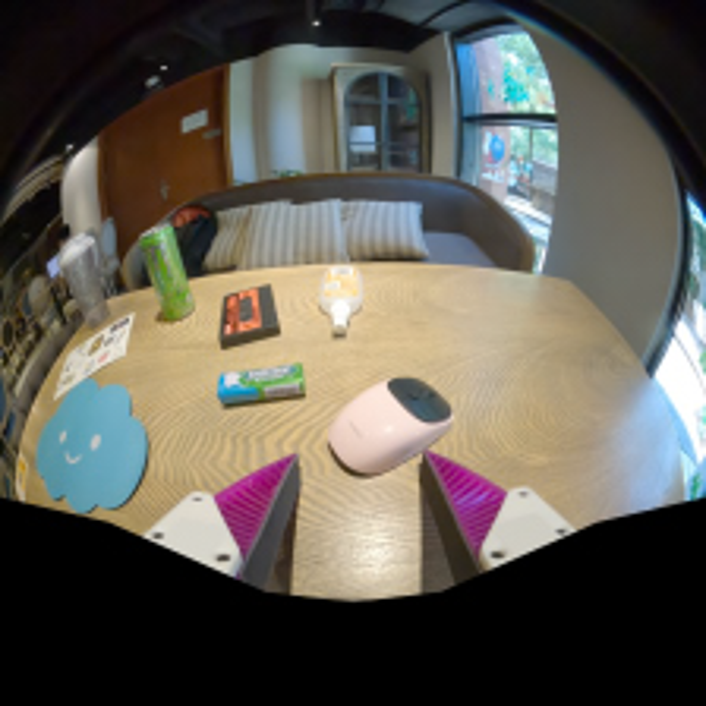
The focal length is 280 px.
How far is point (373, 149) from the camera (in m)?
1.90
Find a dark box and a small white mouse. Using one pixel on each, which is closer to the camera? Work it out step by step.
Dark box: pixel (247, 313), depth ≈ 34.1 cm
Small white mouse: pixel (392, 423), depth ≈ 19.6 cm
Depths: 19.6 < 34.1
Answer: small white mouse
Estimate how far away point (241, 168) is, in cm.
215.7
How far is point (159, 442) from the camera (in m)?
0.21
